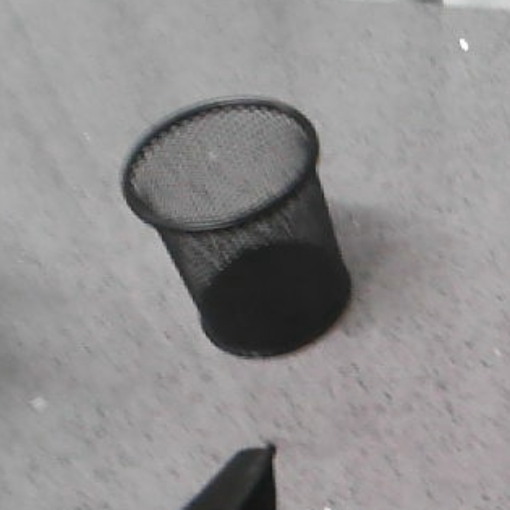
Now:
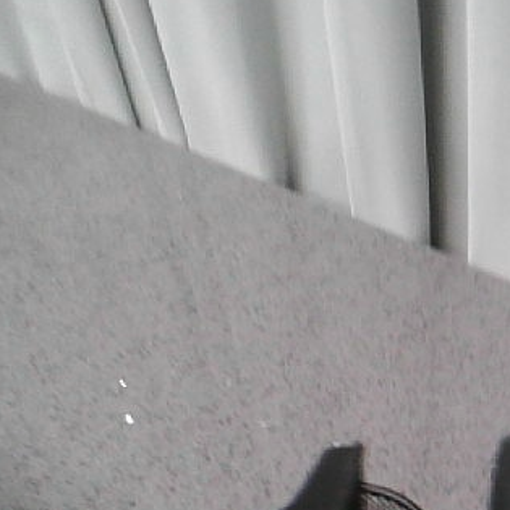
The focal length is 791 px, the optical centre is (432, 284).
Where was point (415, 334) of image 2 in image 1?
[265, 57]
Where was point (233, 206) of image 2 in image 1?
[52, 3]
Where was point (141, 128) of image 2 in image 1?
out of view
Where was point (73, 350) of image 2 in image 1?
out of view
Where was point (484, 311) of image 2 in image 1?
[329, 26]
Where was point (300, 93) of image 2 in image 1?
out of view
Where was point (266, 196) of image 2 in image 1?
out of view
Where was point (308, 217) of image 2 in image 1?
out of view
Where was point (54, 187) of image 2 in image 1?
out of view
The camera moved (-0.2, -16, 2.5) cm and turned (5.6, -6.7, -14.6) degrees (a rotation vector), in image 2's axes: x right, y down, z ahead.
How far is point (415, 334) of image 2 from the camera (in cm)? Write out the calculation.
Same point in image 1: (265, 57)
Lens distortion: small
Without the rotation = (265, 57) rotated by (-5.6, 6.7, 14.6) degrees = (412, 119)
Disparity in y = 119 - 334 = -215 px
Pixels from centre = 119 - 284 = -165 px
Depth = (focal length · move down - pixels from centre · move ahead) / disparity = (791 · (-16) - (-165) · 2.5) / (-215) = (-12656 - (-412.5)) / (-215) = -12243.5 / (-215) = 56.9 cm
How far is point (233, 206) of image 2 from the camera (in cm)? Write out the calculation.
Same point in image 1: (52, 3)
Lens distortion: too large to triangulate
Depth by eye ≈ 68.9 cm
